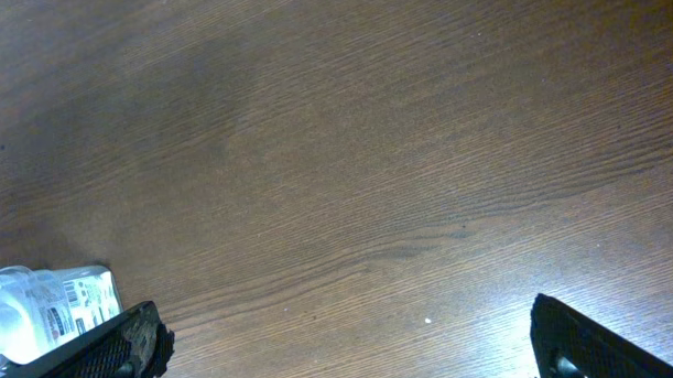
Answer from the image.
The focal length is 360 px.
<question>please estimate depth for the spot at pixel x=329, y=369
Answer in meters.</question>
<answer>around 0.327m</answer>
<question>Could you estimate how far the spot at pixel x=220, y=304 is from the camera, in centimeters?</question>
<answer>around 34.2cm</answer>
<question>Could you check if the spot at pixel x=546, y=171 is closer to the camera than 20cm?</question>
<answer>no</answer>
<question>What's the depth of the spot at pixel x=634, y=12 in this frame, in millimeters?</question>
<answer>around 323mm</answer>
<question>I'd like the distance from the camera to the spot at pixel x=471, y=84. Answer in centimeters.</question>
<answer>around 33.3cm</answer>
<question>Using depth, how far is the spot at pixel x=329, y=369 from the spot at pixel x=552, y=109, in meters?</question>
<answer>around 0.312m</answer>
